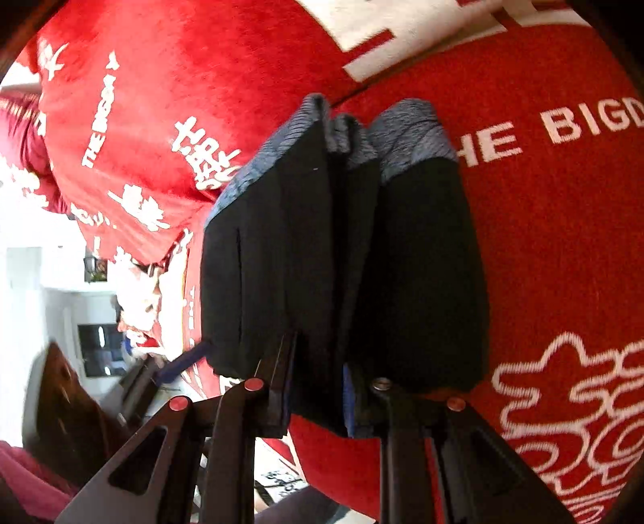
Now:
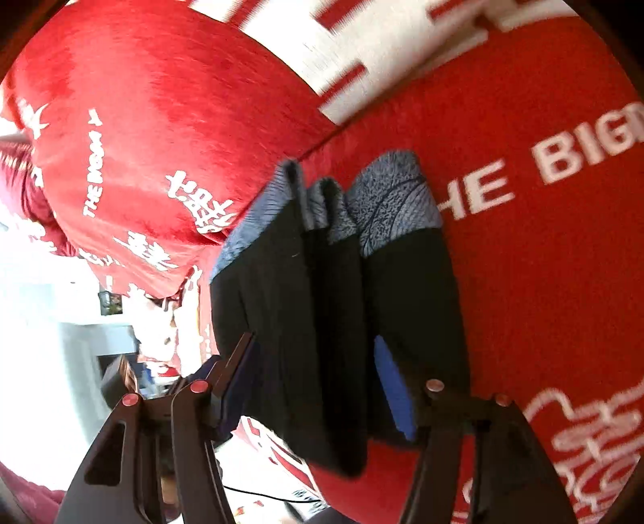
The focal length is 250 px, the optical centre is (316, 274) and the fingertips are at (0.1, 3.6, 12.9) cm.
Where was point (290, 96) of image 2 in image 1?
[318, 50]
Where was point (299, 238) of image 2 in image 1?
[322, 157]
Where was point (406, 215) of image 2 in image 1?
[426, 144]
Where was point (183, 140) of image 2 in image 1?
[202, 85]
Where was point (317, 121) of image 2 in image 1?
[340, 77]
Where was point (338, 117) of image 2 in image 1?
[361, 76]
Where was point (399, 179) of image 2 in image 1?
[419, 118]
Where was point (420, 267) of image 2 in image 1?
[437, 189]
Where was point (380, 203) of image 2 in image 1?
[400, 136]
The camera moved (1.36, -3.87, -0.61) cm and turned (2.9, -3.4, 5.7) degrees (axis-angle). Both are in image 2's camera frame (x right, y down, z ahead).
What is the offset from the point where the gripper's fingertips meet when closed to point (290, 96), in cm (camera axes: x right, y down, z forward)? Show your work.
In image 1: (318, 50)
Lens distortion: too large to triangulate
Depth by eye ≈ 16.6 cm
Right of the camera ≈ -2.1 cm
Down from the camera ≈ -14.6 cm
From the fingertips = (right, down, depth) - fingertips = (-2.1, -14.6, 16.6) - (0.1, 3.6, 12.9) = (-2.2, -18.2, 3.7) cm
Would closing now pinch that exact spot? no
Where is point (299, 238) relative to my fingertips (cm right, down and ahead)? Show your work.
In image 1: (322, 157)
Lens distortion: too large to triangulate
Depth by eye ≈ 14.1 cm
Right of the camera = (x - centre x) · depth / focal length = (299 - 316) · 14.1 / 250 = -1.0 cm
Down from the camera = (y - centre y) · depth / focal length = (238 - 274) · 14.1 / 250 = -2.0 cm
From the fingertips = (right, down, depth) - fingertips = (-1.0, -2.0, 14.1) - (0.1, 3.6, 12.9) = (-1.1, -5.6, 1.2) cm
Would closing now pinch that exact spot? no
